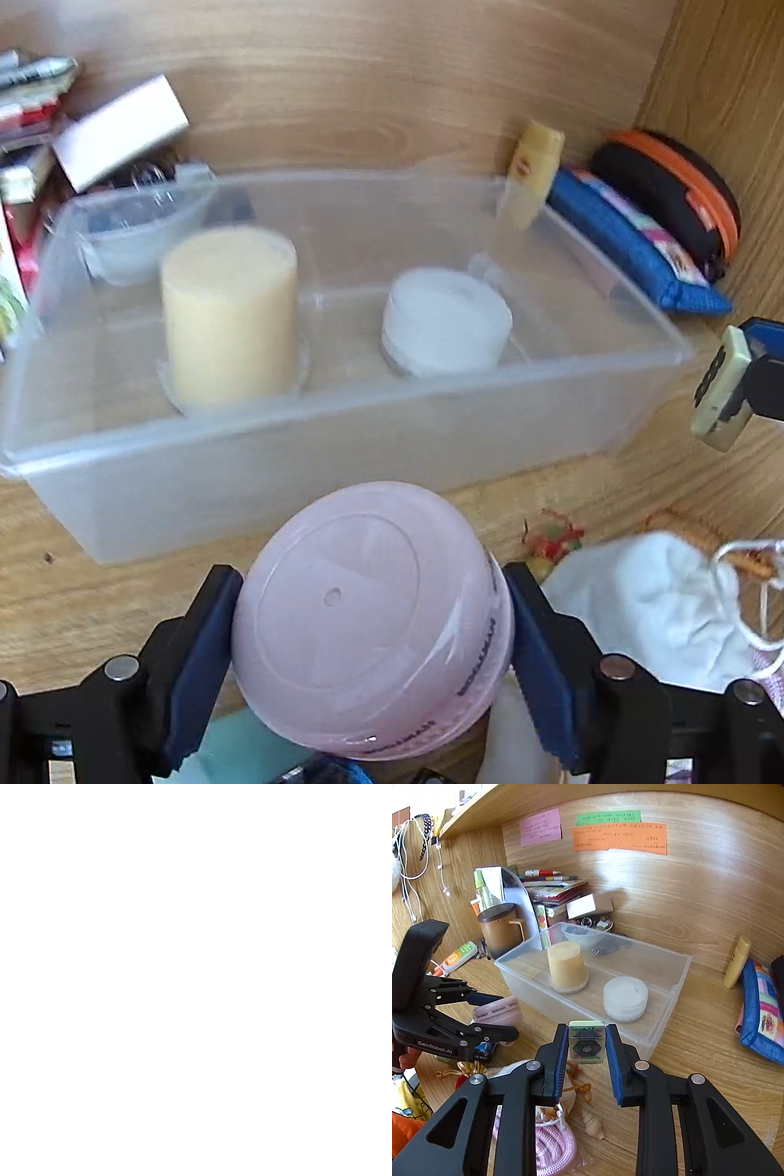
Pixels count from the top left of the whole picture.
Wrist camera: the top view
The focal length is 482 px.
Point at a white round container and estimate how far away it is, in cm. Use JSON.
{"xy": [445, 320], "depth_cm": 22.4}
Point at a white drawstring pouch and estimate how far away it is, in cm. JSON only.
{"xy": [645, 617], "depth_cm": 11.6}
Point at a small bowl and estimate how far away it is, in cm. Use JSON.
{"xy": [144, 234], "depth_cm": 20.8}
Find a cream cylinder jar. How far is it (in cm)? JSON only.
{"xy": [229, 312], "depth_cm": 16.0}
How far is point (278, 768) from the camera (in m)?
0.120
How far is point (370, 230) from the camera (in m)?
0.254
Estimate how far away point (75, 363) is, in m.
0.173
